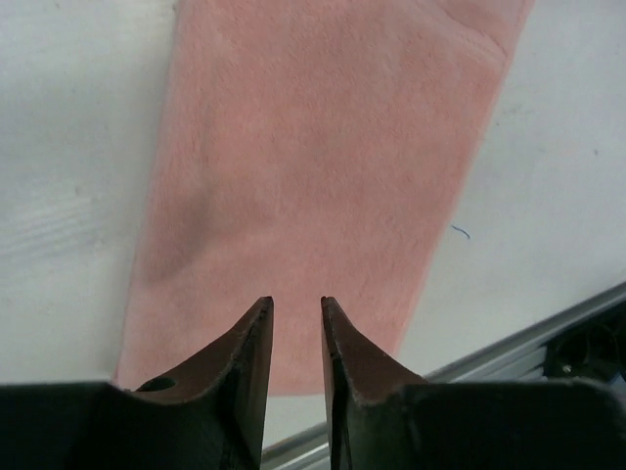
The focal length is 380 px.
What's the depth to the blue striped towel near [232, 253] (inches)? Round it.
not in the image
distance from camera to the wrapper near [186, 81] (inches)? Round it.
no wrapper visible
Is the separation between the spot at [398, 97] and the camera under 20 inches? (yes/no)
yes
